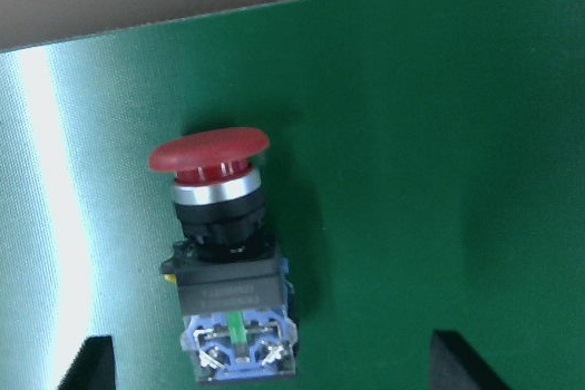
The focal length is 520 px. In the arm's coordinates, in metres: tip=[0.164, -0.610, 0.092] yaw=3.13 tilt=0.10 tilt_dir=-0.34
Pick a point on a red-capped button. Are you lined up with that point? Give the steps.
Red-capped button: pixel (223, 265)
Going straight down, the gripper lands at: (269, 332)
Gap right in the picture ≈ -0.015 m
Gap up in the picture ≈ 0.023 m
Picture right, in the arm's axes = (cos(yaw), sin(yaw)) = (cos(3.13), sin(3.13)) = (-1.000, 0.012)
Picture up, in the arm's axes = (-sin(yaw), cos(yaw)) = (-0.012, -1.000)
Move = gap right × picture right + gap up × picture up = -0.015 × (-1.000, 0.012) + 0.023 × (-0.012, -1.000) = (0.015, -0.023) m
Target = tip + move = (0.164, -0.610) + (0.015, -0.023) = (0.179, -0.633) m
Length of the move = √(0.015² + (-0.023)²) = 0.027 m
Lined up (within 0.02 m)? 0.027 ≥ 0.02, so no
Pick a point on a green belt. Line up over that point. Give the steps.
Green belt: pixel (429, 113)
Going straight down, the gripper lands at: (269, 332)
Gap right in the picture ≈ 0.056 m
Gap up in the picture ≈ 0.070 m
Picture right, in the arm's axes = (cos(yaw), sin(yaw)) = (cos(3.13), sin(3.13)) = (-1.000, 0.012)
Picture up, in the arm's axes = (-sin(yaw), cos(yaw)) = (-0.012, -1.000)
Move = gap right × picture right + gap up × picture up = 0.056 × (-1.000, 0.012) + 0.070 × (-0.012, -1.000) = (-0.057, -0.069) m
Target = tip + move = (0.164, -0.610) + (-0.057, -0.069) = (0.107, -0.679) m
Length of the move = √((-0.057)² + (-0.069)²) = 0.089 m
Lined up before the move (within 0.02 m)? 0.089 ≥ 0.02, so no
